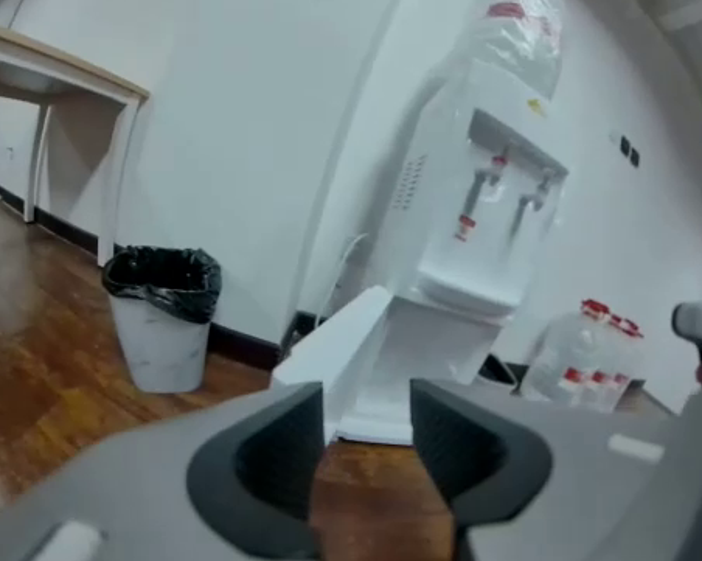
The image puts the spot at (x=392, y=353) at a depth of 409 mm.
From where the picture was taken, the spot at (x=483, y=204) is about 365 mm away.
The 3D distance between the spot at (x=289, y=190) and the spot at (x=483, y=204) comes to 396 mm.
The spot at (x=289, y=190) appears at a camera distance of 486 mm.
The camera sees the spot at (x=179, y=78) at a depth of 385 mm.
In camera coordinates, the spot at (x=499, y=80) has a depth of 266 mm.
